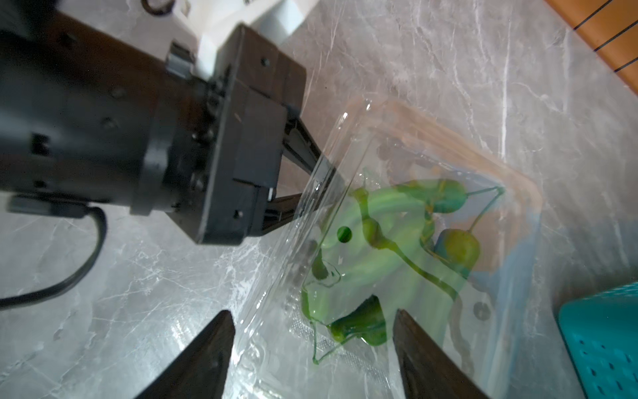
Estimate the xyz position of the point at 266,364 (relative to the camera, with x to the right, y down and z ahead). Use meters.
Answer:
(-0.035, 0.119, 0.169)

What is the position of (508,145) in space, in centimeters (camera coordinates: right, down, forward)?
(20.4, -4.8, 23.2)

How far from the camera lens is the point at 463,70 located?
25.1 cm

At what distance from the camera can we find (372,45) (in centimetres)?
24.9

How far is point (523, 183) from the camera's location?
0.733ft

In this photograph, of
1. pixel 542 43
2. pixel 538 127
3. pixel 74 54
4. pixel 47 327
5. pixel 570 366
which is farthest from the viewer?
pixel 542 43

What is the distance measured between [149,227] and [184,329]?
8.1 cm

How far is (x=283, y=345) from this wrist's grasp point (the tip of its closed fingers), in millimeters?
99

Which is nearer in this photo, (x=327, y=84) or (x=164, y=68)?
(x=164, y=68)

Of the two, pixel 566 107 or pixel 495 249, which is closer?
pixel 495 249

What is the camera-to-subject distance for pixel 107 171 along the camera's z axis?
0.238ft

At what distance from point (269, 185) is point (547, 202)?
286 millimetres

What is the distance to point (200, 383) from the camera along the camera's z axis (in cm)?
7.1

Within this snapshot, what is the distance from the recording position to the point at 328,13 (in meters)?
0.255

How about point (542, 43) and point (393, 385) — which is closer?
point (393, 385)

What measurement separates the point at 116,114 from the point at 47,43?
0.070 ft

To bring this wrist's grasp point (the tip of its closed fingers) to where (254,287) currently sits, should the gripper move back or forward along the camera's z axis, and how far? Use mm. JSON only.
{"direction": "forward", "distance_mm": 86}

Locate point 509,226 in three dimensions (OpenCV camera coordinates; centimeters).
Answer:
(18.6, 2.7, 21.1)

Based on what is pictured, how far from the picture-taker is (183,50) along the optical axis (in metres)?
0.082

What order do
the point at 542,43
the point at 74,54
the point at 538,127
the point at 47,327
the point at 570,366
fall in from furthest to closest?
the point at 542,43, the point at 538,127, the point at 570,366, the point at 47,327, the point at 74,54

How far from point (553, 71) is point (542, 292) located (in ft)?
0.781

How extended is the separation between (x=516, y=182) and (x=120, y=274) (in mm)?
364

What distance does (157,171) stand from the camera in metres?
0.076

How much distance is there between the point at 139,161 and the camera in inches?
2.96

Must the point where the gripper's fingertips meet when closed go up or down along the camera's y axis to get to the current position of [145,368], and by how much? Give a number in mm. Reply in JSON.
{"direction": "down", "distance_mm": 67}

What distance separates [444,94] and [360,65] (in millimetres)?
95

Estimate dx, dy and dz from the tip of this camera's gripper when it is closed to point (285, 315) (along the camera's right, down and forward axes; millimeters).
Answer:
(-22, 38, 82)
